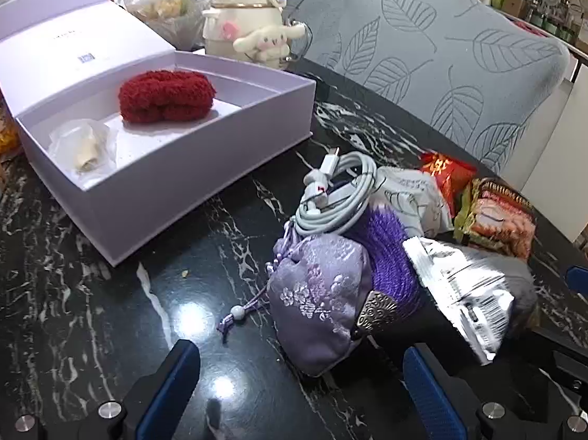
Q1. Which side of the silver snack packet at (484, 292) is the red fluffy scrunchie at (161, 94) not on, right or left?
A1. Right

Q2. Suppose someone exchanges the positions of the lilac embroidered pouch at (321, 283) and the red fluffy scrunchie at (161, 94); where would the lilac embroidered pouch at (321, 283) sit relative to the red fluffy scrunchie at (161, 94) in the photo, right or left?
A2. Left

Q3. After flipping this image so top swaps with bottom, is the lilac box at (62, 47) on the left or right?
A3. Left

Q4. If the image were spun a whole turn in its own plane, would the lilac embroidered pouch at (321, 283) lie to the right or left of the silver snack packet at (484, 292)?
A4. Left

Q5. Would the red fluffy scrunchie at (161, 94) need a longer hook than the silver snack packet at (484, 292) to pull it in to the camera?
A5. Yes

